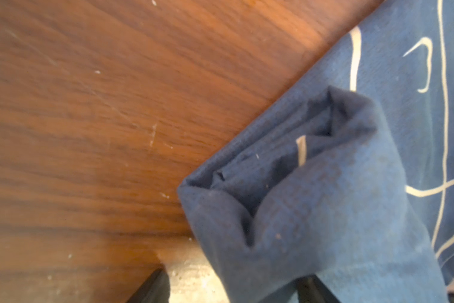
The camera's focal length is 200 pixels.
Operator: How far ahead, along the approach direction, is the fabric at [427, 177] from the gripper fingers?
Robot: 0.071 metres
Operator: How far across, left or right, is the fabric at [427, 177] from the jaws?
Robot: right by 0.158 metres
